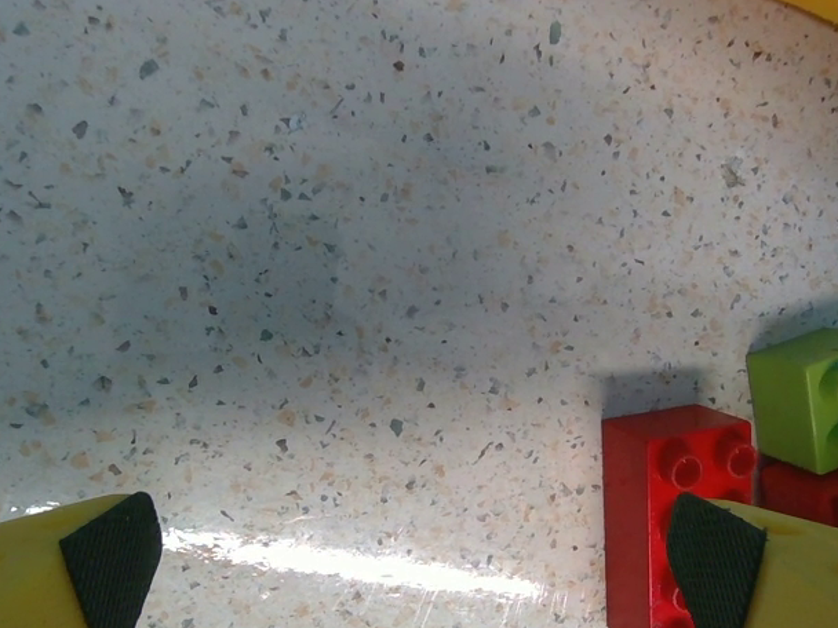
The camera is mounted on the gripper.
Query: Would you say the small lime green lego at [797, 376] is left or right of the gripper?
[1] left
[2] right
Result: [2]
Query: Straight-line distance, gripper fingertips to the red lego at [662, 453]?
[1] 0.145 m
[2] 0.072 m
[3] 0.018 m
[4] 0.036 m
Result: [2]
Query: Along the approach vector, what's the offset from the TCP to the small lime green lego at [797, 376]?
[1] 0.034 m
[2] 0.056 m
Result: [2]
